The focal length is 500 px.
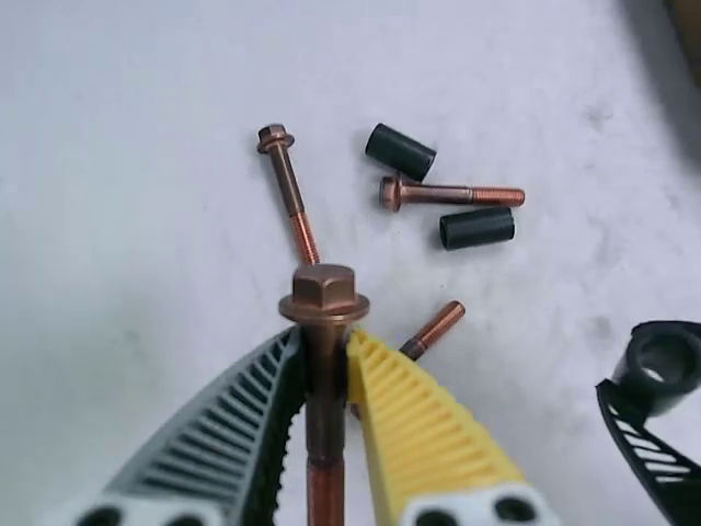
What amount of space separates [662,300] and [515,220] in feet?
0.260

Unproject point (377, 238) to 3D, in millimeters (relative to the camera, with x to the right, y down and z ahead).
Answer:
(17, -10, 246)

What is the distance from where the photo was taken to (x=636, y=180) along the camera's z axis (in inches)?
9.78

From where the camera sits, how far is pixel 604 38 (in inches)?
10.17

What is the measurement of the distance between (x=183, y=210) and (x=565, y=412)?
0.208 metres

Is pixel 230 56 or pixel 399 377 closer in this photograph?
pixel 399 377

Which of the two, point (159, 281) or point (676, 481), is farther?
point (159, 281)

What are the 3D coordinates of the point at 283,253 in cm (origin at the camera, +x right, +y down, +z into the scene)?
(-2.9, -0.2, 24.6)

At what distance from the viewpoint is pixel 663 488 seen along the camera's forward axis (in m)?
0.125

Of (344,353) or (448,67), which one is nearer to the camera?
(344,353)

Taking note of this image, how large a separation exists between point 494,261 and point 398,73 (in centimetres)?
10.8

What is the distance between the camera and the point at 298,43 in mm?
259

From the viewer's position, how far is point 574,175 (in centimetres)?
24.9

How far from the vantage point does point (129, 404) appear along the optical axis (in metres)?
0.233

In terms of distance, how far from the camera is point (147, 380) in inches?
9.26

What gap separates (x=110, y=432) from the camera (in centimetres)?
23.1

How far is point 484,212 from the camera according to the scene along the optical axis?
0.236m

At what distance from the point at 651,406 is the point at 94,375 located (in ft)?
0.738

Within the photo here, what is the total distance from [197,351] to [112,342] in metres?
0.041

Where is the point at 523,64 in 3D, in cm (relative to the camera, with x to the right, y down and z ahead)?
(9.3, -10.0, 25.7)

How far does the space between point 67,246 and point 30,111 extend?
0.243ft
